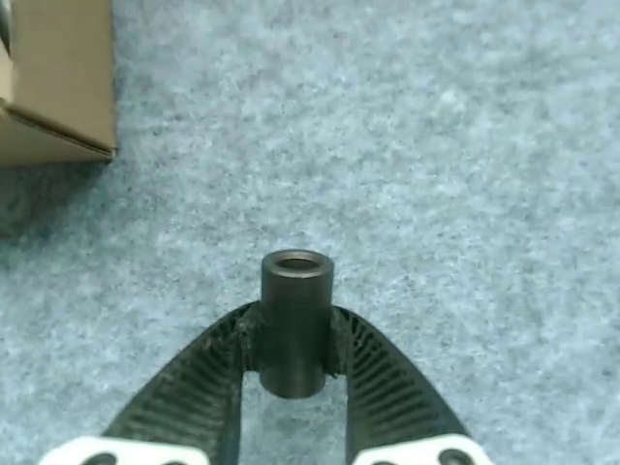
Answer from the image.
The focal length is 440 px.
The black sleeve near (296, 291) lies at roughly 11 cm from the camera.
